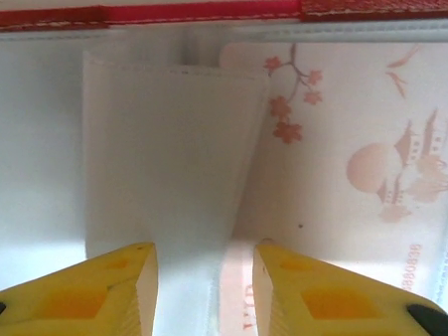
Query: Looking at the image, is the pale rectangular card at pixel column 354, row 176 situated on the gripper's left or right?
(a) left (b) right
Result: b
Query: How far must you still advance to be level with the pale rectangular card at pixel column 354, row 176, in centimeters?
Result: 1.1 cm.
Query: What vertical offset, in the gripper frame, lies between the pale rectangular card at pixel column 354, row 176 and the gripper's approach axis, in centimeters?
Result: Up 1.7 cm.
